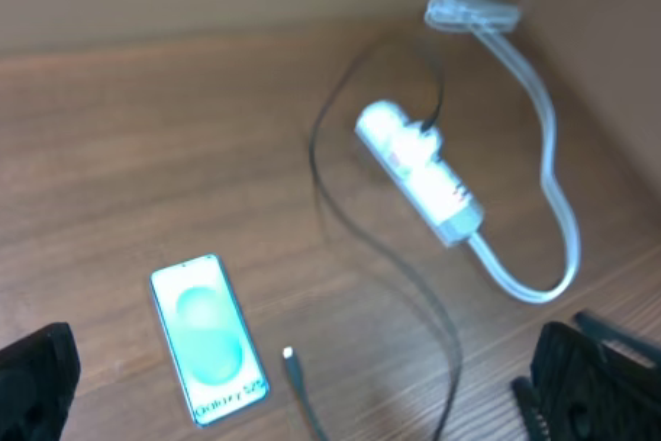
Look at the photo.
**how should u move the fingers to reach the phone (side, height, depth)
Roughly is fine.**
Left: 3 in; down: 11 in; forward: 9 in

